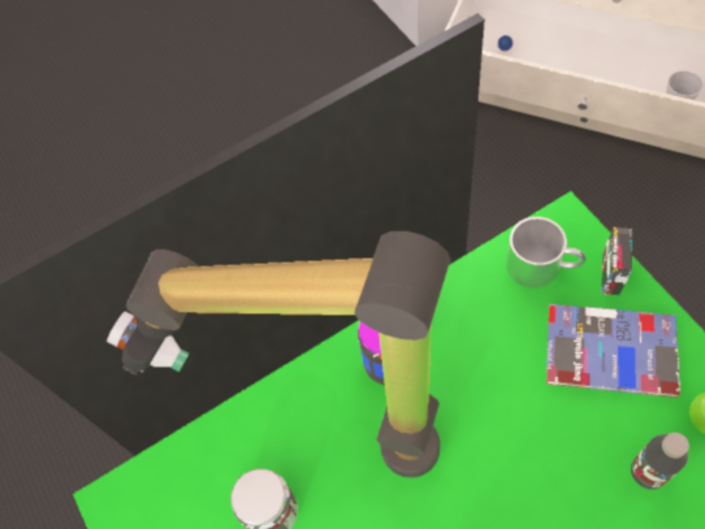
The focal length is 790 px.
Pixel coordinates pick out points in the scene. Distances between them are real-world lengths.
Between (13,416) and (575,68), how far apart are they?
70.30 inches

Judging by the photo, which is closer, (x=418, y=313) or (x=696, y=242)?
(x=418, y=313)

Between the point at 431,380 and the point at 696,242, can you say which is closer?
the point at 431,380

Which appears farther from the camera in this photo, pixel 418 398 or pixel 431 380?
pixel 431 380

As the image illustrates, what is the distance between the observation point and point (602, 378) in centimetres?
120.9

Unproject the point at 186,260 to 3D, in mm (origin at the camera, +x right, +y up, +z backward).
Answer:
(-198, 5, -938)

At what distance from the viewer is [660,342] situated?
1229 millimetres

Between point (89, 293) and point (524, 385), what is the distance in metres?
0.74

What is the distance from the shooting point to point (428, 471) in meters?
1.17

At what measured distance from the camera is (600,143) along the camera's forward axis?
7.798 feet

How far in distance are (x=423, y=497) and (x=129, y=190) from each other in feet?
5.33

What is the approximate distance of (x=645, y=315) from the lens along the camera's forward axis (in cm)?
125.2

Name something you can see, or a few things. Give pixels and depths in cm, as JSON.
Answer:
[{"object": "bottle", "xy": [660, 460], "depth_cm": 104.4}, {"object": "jar", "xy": [264, 503], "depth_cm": 107.0}, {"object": "box", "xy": [617, 260], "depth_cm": 121.4}, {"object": "book", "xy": [613, 350], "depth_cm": 123.0}]

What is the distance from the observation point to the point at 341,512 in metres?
1.16

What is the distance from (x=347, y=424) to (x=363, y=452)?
0.169 ft

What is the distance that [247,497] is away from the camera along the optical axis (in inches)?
42.38

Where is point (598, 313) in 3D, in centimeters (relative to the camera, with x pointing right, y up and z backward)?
(39.4, -7.9, -126.0)

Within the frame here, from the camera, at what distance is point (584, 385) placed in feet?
3.96
